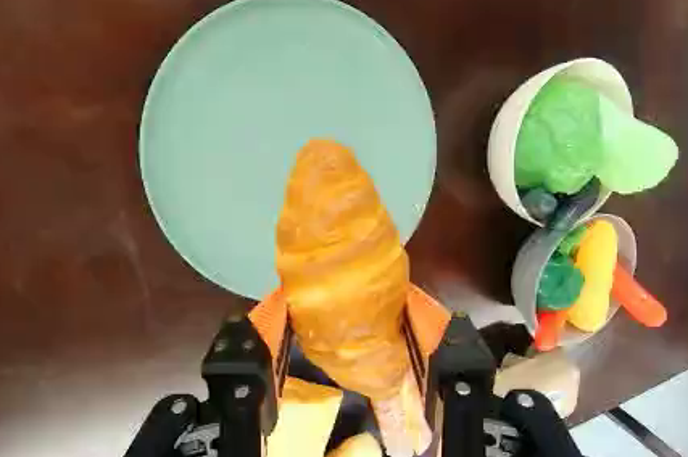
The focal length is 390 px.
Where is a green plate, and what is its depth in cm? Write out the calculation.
Location: (279, 69)
Edges: (146, 189), (421, 80)
Span in the image = √((421 - 146)² + (189 - 80)²) = 296 px
Real span ≈ 24.5 cm
Depth = focal length × real span / span in the image = 390 × 24.5 / 296 = 32.3 cm
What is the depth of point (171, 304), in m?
0.33
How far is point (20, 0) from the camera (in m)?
0.24
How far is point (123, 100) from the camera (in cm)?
27.6
